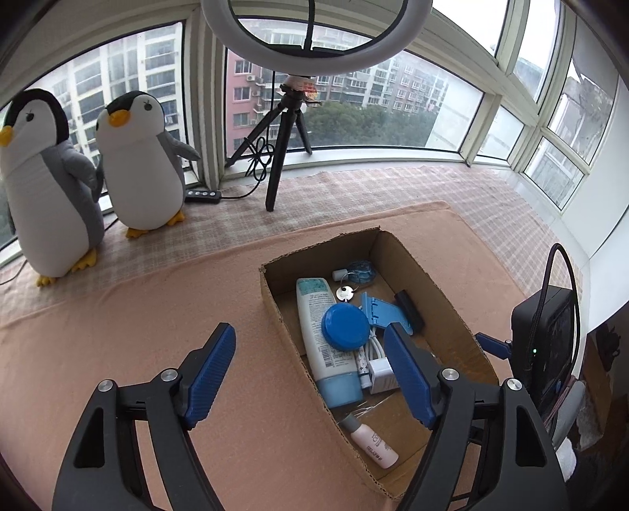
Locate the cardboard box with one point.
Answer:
[275, 307]

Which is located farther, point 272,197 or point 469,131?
point 469,131

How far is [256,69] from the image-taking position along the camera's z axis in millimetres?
313

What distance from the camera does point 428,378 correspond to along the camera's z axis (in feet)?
0.226

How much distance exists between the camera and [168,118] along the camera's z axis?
11.93 inches

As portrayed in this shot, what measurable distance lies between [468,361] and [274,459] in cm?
22.7

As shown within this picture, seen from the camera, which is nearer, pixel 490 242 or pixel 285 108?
pixel 285 108

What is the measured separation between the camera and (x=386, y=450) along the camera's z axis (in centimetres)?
16.4

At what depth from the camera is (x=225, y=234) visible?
33.3cm

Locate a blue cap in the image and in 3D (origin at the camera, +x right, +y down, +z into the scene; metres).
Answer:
(346, 326), at (0.034, 0.060, 0.219)

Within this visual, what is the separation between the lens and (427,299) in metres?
0.257

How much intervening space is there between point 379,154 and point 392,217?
240mm

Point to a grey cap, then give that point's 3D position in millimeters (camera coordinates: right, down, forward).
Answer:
(350, 423), at (37, 147, 182)

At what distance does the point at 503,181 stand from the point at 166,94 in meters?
1.169

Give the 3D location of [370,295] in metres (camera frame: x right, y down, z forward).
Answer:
(0.076, 0.042, 0.293)

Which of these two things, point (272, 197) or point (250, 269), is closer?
point (250, 269)

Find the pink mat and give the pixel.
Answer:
(118, 334)

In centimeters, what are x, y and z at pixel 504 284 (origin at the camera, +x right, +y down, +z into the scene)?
(37.9, 4.4, 35.5)

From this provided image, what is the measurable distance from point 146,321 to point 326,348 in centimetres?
20.9

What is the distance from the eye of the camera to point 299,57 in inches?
8.75

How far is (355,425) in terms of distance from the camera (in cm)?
18.2

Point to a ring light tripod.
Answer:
[278,155]
